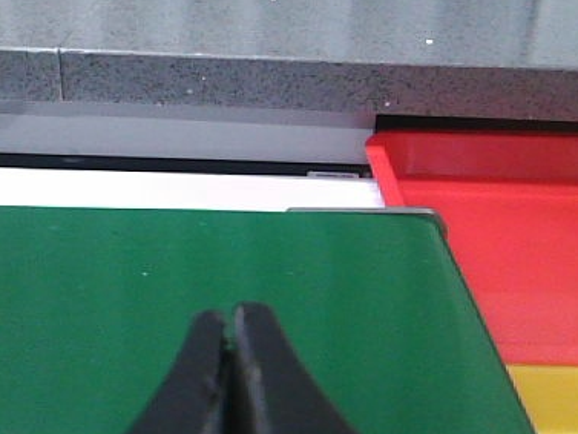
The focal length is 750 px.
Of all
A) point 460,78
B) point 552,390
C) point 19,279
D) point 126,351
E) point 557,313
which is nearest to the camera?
point 126,351

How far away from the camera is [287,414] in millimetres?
84

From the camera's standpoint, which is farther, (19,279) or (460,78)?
(460,78)

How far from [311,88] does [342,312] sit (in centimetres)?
24.1

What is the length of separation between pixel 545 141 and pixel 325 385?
34.1 cm

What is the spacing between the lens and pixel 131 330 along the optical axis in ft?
0.966

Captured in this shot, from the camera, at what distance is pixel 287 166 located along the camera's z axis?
572 millimetres

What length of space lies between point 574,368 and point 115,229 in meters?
0.214

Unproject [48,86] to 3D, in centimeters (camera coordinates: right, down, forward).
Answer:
(-16.7, -9.0, 51.0)

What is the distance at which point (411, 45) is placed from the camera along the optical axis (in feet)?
1.799

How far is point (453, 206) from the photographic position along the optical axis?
21.04 inches

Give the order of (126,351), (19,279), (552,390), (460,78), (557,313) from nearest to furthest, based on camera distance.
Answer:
1. (126,351)
2. (19,279)
3. (552,390)
4. (557,313)
5. (460,78)

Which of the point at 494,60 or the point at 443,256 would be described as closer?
the point at 443,256

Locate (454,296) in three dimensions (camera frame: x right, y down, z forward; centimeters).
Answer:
(6.9, 3.3, 32.9)

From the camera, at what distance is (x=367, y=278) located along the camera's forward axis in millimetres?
335

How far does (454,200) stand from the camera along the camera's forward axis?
0.543 meters

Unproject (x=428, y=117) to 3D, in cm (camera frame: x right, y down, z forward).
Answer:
(10.0, -7.2, 54.8)

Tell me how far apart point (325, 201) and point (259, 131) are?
0.239 ft

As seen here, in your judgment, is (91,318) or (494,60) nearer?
(91,318)

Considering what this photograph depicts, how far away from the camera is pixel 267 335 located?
10.3cm

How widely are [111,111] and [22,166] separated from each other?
0.086 meters

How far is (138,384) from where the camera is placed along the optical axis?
27.1 cm
